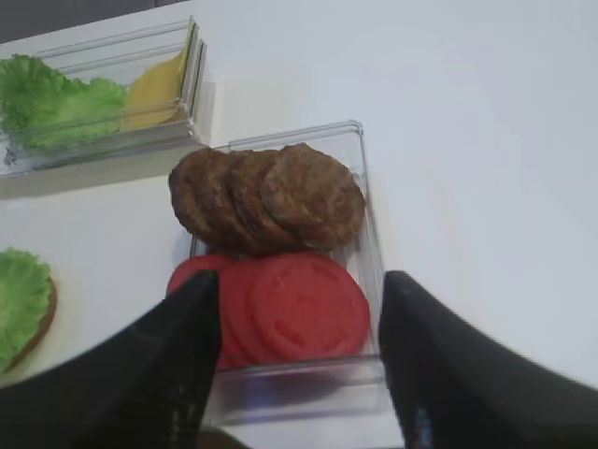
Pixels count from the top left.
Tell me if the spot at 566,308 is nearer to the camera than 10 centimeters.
no
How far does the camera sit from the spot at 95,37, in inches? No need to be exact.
26
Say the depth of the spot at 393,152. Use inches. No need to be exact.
16
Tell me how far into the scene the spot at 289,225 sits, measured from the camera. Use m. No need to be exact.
0.32
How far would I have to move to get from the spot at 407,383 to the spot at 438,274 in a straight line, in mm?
243
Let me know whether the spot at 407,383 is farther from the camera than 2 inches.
yes
